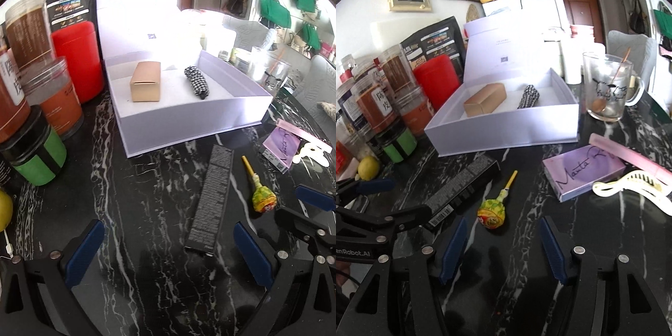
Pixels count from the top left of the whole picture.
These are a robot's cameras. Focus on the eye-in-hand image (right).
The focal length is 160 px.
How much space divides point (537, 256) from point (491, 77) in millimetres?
383

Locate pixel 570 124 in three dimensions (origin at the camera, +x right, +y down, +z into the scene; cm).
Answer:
(8.6, -5.8, 18.9)

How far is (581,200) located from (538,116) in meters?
0.11

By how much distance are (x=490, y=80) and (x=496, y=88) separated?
0.07m

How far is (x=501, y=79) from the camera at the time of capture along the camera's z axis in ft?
1.15

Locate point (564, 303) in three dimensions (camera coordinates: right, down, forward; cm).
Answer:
(5.1, 10.9, 8.8)

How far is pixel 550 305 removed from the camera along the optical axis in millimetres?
90

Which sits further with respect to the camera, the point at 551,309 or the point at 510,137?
the point at 510,137

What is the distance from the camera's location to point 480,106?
0.28 m

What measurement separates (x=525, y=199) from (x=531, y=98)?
0.20 m

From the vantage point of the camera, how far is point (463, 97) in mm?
349

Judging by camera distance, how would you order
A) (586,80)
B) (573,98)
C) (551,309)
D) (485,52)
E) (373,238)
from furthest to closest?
(485,52) > (586,80) > (573,98) > (551,309) > (373,238)

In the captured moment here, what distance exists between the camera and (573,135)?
7.88 inches

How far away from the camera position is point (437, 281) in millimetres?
57

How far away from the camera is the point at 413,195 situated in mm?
212

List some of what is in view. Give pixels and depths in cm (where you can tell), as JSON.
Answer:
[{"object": "long black box", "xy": [460, 186], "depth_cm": 17.5}, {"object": "purple box", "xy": [584, 173], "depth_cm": 15.1}, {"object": "white open box", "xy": [501, 137], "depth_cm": 21.8}, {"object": "pink tube", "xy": [636, 163], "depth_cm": 12.7}, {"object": "glass mug", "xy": [608, 88]}, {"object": "lollipop", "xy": [491, 217], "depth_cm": 13.7}]

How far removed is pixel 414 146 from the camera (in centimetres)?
29.3

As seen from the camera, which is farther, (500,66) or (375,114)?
(500,66)
